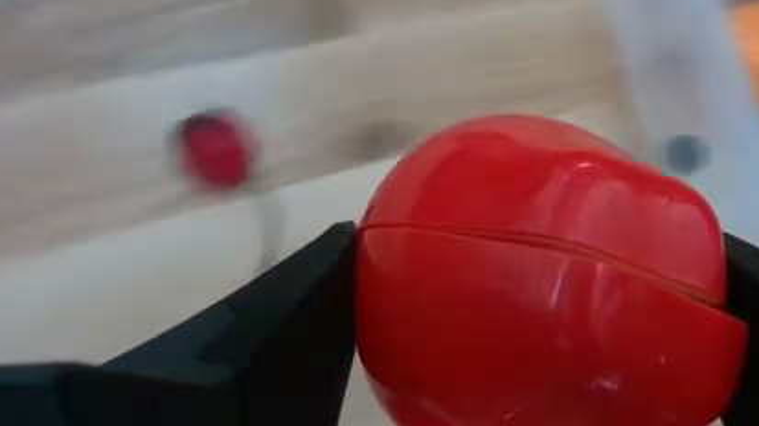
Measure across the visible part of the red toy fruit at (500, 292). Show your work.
True size ≈ 5.2 cm
Opposite edges: (357, 292), (725, 292)
Size in pixels = 725 − 357 = 368 px
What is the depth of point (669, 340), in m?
0.076
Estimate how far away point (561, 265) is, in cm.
7.5
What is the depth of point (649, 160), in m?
0.234
